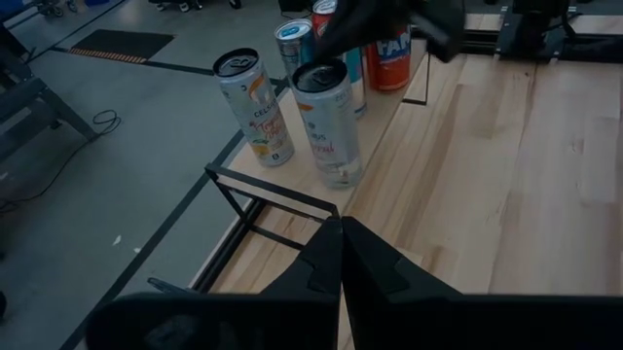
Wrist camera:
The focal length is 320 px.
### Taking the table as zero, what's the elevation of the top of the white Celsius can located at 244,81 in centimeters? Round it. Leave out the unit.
30

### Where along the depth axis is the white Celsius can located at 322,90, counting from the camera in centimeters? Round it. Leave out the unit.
30

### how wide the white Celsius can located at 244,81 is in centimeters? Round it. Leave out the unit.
5

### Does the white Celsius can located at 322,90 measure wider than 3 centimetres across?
Yep.

